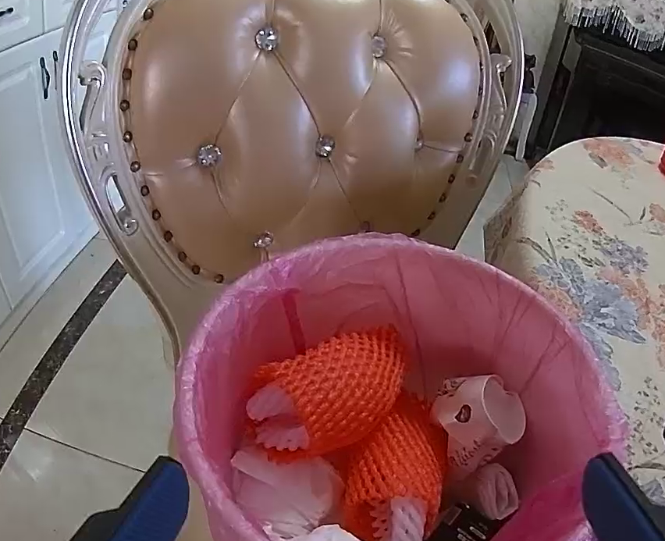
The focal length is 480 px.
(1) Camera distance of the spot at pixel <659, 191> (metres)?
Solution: 0.603 metres, roughly.
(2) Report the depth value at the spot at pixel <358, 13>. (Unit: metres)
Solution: Approximately 0.460 metres.
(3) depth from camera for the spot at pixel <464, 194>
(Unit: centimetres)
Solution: 63.3 centimetres or so.
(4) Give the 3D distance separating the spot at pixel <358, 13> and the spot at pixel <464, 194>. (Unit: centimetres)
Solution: I get 28.7 centimetres.
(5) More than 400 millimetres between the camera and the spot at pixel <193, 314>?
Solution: yes
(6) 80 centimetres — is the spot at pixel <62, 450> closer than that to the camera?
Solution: no
